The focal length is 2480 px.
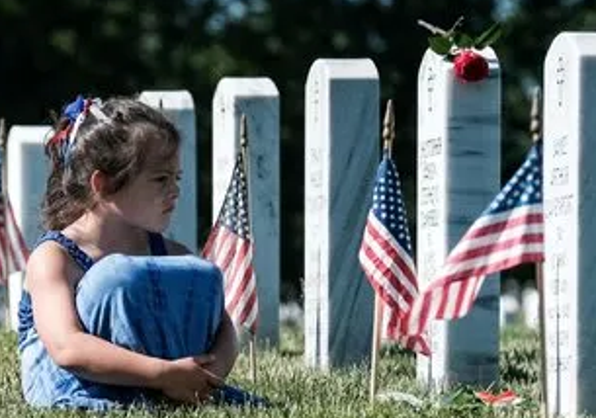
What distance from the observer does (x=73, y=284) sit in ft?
33.2

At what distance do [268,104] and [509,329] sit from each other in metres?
7.67

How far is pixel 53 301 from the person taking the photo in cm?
995

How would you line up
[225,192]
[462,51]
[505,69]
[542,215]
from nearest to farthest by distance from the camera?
[542,215], [462,51], [225,192], [505,69]

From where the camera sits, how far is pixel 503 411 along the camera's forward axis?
10.5 meters

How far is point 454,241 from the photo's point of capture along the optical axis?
40.4ft

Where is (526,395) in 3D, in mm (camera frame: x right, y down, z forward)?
(1076, 878, 11685)

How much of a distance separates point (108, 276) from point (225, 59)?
1163 inches

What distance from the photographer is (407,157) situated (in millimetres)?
37602

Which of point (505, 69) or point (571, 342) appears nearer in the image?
point (571, 342)

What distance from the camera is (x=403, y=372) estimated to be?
1335cm

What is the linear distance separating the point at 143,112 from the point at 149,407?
1204 millimetres

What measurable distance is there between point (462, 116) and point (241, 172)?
1.26m

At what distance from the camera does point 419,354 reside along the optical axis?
42.1 ft

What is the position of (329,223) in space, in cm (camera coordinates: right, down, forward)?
(17, 8, 1374)

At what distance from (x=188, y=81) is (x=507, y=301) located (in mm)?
7048

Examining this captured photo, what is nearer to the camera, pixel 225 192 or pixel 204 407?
pixel 204 407

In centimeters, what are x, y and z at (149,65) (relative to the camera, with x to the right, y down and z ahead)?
(-243, -235, 4055)

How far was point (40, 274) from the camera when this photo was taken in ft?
33.1

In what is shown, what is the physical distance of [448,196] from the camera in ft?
40.5

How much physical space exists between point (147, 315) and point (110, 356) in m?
0.30

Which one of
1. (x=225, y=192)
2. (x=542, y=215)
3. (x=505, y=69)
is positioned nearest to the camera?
(x=542, y=215)
